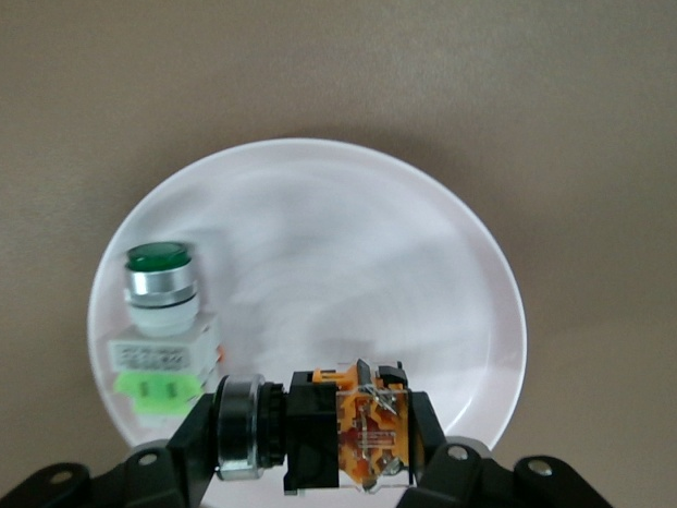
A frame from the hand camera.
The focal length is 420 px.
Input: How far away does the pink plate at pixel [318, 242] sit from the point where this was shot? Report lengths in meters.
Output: 0.182 meters, roughly.
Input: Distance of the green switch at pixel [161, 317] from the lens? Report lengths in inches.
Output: The green switch at pixel [161, 317] sits about 6.6 inches away.
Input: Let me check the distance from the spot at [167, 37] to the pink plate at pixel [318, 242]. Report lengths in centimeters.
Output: About 10.0 centimeters apart.
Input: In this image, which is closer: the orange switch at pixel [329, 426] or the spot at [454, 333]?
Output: Should be the orange switch at pixel [329, 426].
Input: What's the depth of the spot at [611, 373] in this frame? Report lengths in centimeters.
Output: I'd estimate 19.6 centimeters.
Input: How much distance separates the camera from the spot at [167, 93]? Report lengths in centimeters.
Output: Roughly 16.9 centimeters.
